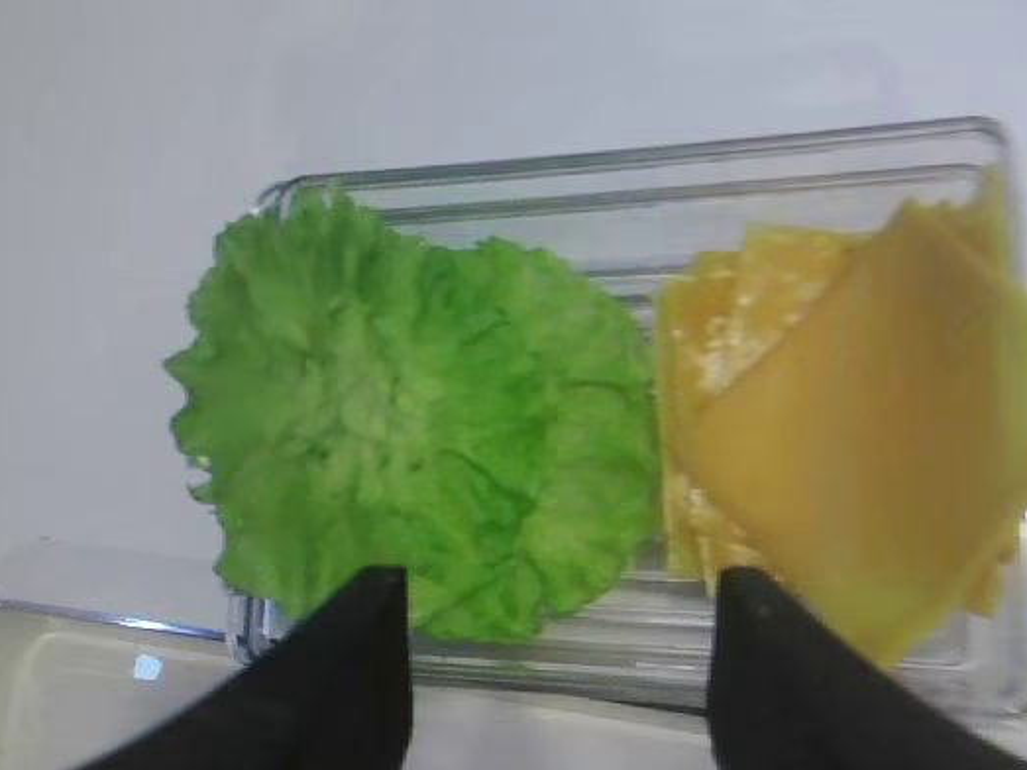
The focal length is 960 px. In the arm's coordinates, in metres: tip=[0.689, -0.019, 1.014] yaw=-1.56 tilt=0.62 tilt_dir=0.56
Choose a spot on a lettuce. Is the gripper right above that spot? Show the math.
Lettuce: at (423, 466)
Going straight down, the gripper lands at: (759, 603)
Error right in the picture ≈ -0.083 m
Error up in the picture ≈ 0.038 m
Picture right, in the arm's axes = (cos(yaw), sin(yaw)) = (cos(-1.56), sin(-1.56)) = (0.011, -1.000)
Picture up, in the arm's axes = (-sin(yaw), cos(yaw)) = (1.000, 0.011)
Move = error right * picture right + error up * picture up = -0.083 * (0.011, -1.000) + 0.038 * (1.000, 0.011) = (0.037, 0.083) m
New position = tip + move = (0.689, -0.019) + (0.037, 0.083) = (0.726, 0.064) m
Length of the move = sqrt(0.037^2 + 0.083^2) = 0.091 m
Lined up (within 0.02 m)? 0.091 >= 0.02, so no
